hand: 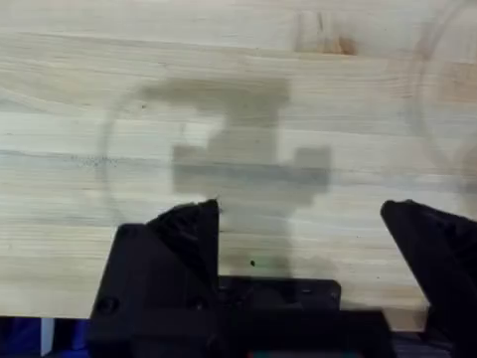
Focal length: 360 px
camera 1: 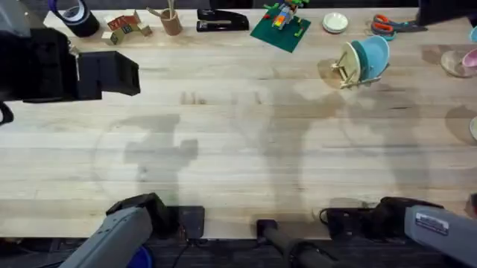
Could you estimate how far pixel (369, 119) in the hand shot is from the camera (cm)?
approximately 45.7 cm

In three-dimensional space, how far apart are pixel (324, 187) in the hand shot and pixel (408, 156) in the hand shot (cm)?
approximately 11.2 cm

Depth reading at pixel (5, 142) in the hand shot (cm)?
approximately 43.0 cm

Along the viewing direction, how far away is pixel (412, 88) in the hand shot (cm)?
approximately 45.4 cm

